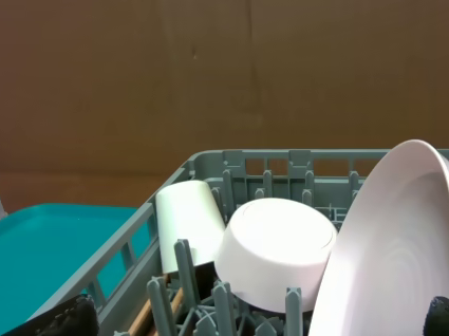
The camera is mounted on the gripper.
Question: How far must the jaws travel forward to reach the level of the plate located at <411, 265>? Report lengths in millimeters. Digits only.
Answer: 101

Question: Checking alignment with the plate located at <411, 265>: does the arm go left or right?
Answer: right

